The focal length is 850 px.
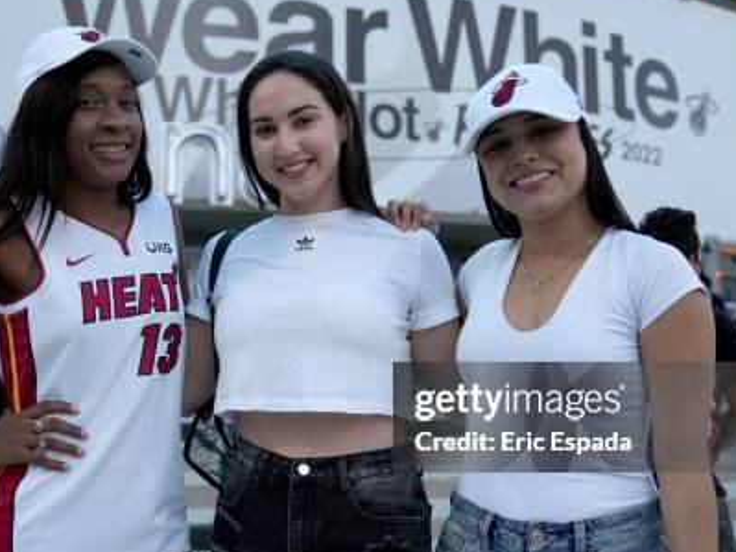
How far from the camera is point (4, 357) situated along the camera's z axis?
204cm

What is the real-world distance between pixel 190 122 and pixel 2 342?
14470mm

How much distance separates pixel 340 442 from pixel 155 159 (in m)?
14.5

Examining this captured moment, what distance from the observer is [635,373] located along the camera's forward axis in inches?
71.1

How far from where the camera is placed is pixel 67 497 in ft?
6.48

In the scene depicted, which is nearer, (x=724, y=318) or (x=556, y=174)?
(x=556, y=174)

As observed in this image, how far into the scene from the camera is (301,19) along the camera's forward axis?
17172 millimetres

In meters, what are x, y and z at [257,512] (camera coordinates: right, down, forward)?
(-0.27, 0.57, 2.01)

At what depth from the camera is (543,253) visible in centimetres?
201

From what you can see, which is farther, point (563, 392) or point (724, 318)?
point (724, 318)

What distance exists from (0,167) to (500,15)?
1799 cm

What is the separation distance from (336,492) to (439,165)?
15.9 m

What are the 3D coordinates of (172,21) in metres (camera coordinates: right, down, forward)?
(-3.81, -4.96, 16.32)

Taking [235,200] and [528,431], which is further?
[235,200]

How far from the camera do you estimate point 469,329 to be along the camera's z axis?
199cm

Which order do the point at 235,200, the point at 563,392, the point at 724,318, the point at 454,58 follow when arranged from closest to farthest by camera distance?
the point at 563,392, the point at 724,318, the point at 235,200, the point at 454,58

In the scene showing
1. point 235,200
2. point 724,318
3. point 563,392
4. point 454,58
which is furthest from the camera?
point 454,58

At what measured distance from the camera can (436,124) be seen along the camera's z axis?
58.3 feet

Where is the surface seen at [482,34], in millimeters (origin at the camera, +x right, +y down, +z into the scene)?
(2422, -5174, 18536)

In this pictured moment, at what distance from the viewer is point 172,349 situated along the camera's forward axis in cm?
216

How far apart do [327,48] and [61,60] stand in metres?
15.7

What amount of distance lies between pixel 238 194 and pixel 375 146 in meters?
3.59

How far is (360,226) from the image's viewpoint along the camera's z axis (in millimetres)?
2252
